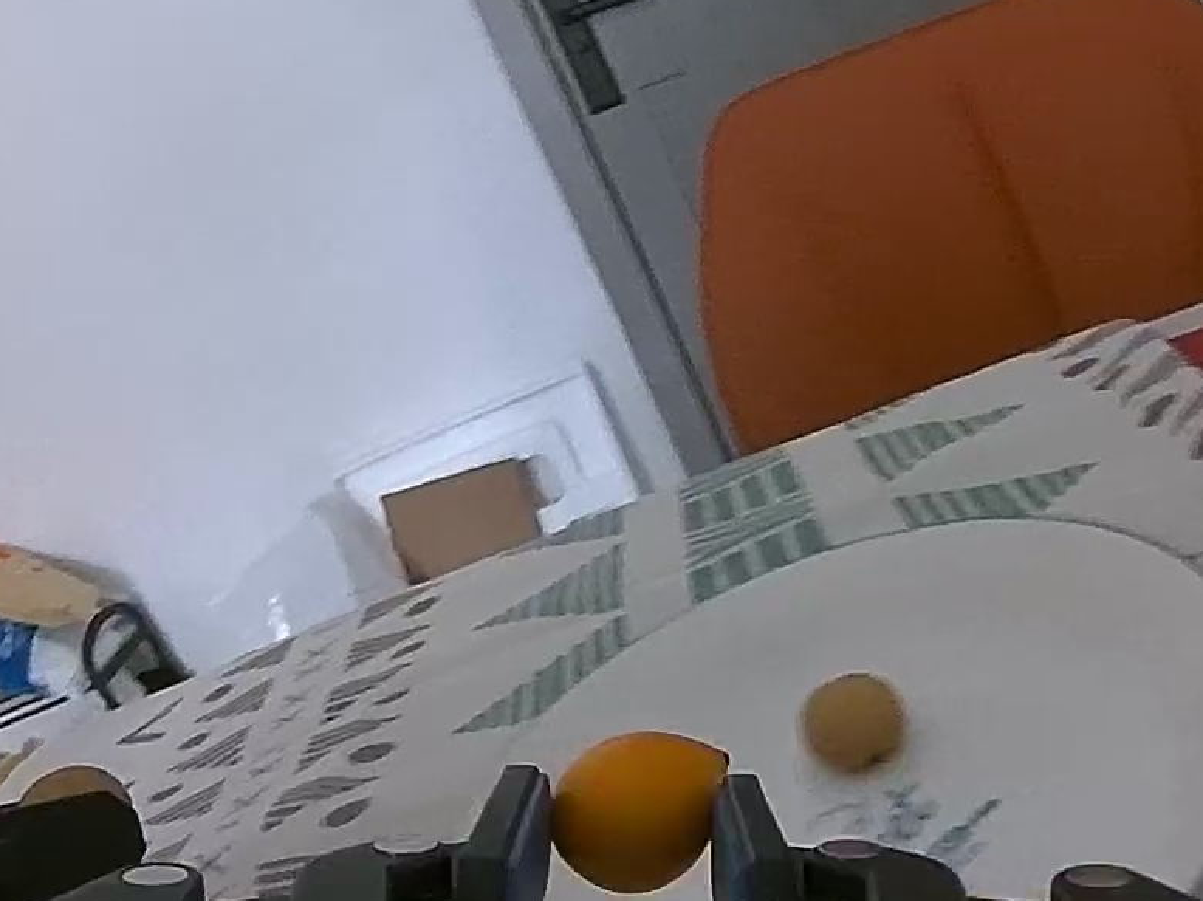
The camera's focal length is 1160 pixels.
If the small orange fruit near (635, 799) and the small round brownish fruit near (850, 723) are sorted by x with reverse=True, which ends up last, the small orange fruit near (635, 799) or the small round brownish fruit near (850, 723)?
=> the small orange fruit
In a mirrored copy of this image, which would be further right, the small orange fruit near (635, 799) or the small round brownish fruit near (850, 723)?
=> the small orange fruit
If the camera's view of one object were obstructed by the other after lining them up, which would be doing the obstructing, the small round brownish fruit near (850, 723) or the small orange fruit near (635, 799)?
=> the small orange fruit
